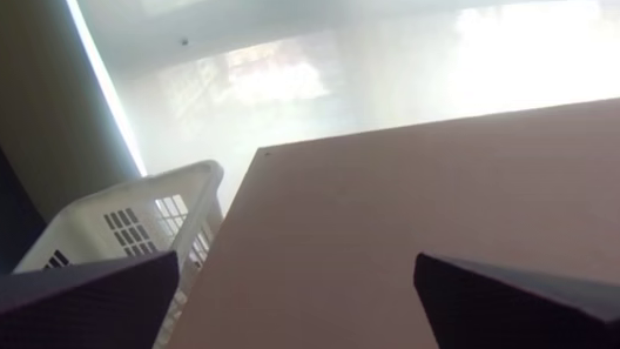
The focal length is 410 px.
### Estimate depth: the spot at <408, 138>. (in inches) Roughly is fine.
Around 23 inches.

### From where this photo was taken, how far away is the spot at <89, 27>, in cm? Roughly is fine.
Around 78 centimetres.

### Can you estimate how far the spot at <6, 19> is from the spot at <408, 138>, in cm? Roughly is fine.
Around 104 centimetres.

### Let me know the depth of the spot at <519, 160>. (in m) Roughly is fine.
Around 0.48 metres.

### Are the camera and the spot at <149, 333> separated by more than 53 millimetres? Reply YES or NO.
YES.

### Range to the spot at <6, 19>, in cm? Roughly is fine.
Around 80 centimetres.

